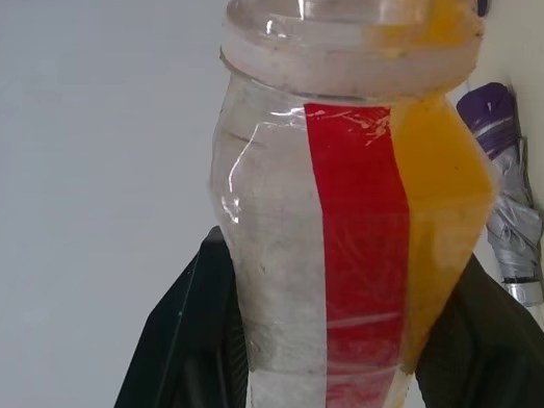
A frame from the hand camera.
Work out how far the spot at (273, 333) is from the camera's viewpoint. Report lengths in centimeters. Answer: The distance from the camera to the spot at (273, 333) is 7.2 cm.
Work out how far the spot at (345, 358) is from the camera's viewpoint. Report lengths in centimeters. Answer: The distance from the camera to the spot at (345, 358) is 7.0 cm.
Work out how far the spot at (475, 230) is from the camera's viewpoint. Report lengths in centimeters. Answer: The distance from the camera to the spot at (475, 230) is 6.0 cm.
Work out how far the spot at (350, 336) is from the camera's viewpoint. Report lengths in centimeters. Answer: The distance from the camera to the spot at (350, 336) is 6.7 cm.
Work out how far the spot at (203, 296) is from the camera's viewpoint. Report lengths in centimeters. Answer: The distance from the camera to the spot at (203, 296) is 6.6 cm.
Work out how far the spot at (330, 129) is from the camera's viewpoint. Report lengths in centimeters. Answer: The distance from the camera to the spot at (330, 129) is 6.1 cm.
